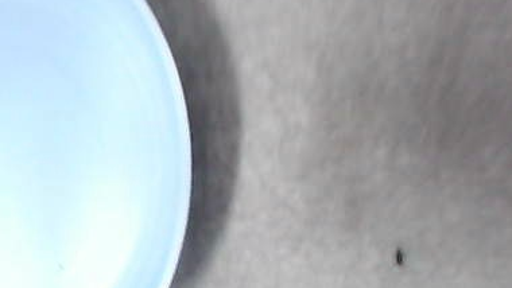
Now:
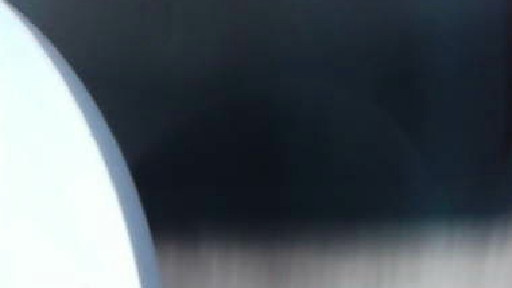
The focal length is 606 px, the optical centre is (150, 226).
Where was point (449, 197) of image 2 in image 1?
out of view
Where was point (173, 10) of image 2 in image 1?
out of view
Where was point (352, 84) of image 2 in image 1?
out of view
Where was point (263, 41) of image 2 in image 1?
out of view
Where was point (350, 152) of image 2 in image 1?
out of view
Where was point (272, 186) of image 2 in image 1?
out of view
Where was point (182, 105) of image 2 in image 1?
out of view
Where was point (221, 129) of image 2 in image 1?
out of view
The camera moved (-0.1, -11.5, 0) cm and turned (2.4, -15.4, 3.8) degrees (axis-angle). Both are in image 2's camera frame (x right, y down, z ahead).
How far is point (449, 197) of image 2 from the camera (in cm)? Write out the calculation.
In image 1: out of view, so can't triangulate
Estimated depth ~ 18.2 cm
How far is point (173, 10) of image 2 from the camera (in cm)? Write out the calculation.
In image 1: out of view, so can't triangulate
Estimated depth ~ 24.1 cm
